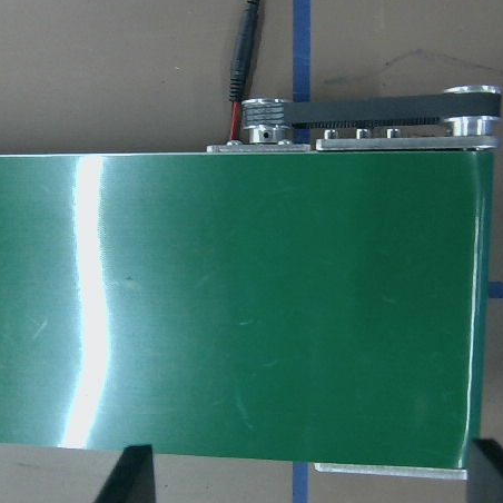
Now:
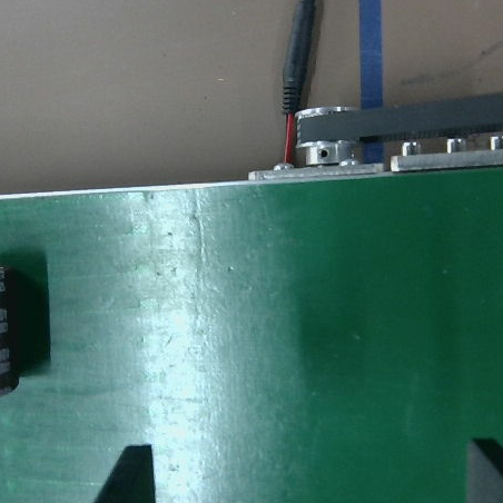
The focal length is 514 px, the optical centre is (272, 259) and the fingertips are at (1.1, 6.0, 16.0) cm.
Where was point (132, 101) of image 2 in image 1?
[97, 80]
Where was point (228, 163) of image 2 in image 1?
[182, 137]
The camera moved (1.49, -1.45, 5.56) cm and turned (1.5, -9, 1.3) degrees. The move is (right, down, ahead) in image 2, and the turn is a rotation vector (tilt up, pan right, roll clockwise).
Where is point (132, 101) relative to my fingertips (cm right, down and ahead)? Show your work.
In image 1: (97, 80)
Lens distortion: small
Corrected for the turn = (97, 80) rotated by (-1.5, 9, -1.3) degrees = (181, 105)
Disparity in x = 181 - 132 = 49 px
Pixels from centre = 181 - 272 = -91 px
Depth = (focal length * move right - pixels from centre * move ahead) / disparity = (514 * 1.49 - (-91) * 5.56) / 49 = (765.86 - (-505.96)) / 49 = 1271.82 / 49 = 26.0 cm
Right of the camera = (x - centre x) * depth / focal length = (132 - 272) * 26.0 / 514 = -7.1 cm
Down from the camera = (y - centre y) * depth / focal length = (101 - 259) * 26.0 / 514 = -8.0 cm
Offset = (right, down, depth) - fingertips = (-7.1, -8.0, 26.0) - (1.1, 6.0, 16.0) = (-8.2, -14.0, 10.0) cm
Between the fingers? no
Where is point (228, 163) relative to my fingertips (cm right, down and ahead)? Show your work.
In image 1: (182, 137)
Lens distortion: small
Corrected for the turn = (182, 137) rotated by (-1.5, 9, -1.3) degrees = (261, 154)
Disparity in x = 261 - 228 = 33 px
Pixels from centre = 261 - 272 = -11 px
Depth = (focal length * move right - pixels from centre * move ahead) / disparity = (514 * 1.49 - (-11) * 5.56) / 33 = (765.86 - (-61.16)) / 33 = 827.02 / 33 = 25.1 cm
Right of the camera = (x - centre x) * depth / focal length = (228 - 272) * 25.1 / 514 = -2.1 cm
Down from the camera = (y - centre y) * depth / focal length = (163 - 259) * 25.1 / 514 = -4.7 cm
Offset = (right, down, depth) - fingertips = (-2.1, -4.7, 25.1) - (1.1, 6.0, 16.0) = (-3.2, -10.7, 9.1) cm
Between the fingers? no
